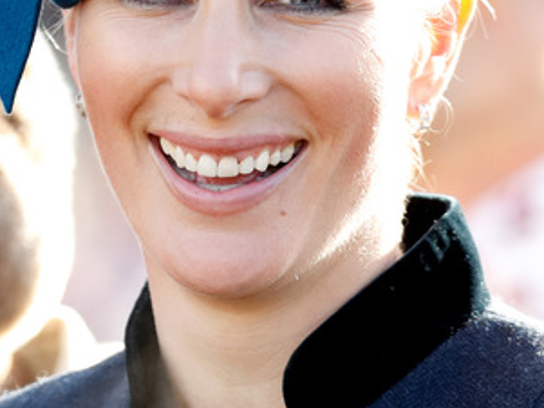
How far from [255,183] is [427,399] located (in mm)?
347

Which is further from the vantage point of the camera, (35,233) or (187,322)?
(35,233)

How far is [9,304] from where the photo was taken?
22.2ft

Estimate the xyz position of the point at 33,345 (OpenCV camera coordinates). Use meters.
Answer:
(-0.48, 0.29, 7.22)

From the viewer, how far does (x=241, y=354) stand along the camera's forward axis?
15.3 feet

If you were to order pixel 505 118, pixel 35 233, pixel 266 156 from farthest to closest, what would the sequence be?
pixel 505 118, pixel 35 233, pixel 266 156

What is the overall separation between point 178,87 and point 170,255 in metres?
0.24

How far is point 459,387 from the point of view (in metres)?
4.47

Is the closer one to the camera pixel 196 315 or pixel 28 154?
pixel 196 315

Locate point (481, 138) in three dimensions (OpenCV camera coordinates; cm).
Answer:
(48, -15, 816)

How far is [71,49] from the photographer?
16.0 ft

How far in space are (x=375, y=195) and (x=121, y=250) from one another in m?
6.05

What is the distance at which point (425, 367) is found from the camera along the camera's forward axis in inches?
179

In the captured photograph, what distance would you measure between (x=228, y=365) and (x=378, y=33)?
52cm

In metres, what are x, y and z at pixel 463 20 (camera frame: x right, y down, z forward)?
(0.26, -0.25, 4.93)

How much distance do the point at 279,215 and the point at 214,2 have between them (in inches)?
11.2

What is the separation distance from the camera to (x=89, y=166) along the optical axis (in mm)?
14894

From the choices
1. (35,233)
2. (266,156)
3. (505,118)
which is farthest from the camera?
(505,118)

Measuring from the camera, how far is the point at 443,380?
4.50 metres

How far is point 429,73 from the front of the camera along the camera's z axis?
190 inches

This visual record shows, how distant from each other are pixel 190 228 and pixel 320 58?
300 mm

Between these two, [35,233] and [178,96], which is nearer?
[178,96]

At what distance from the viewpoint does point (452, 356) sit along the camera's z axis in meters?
4.54
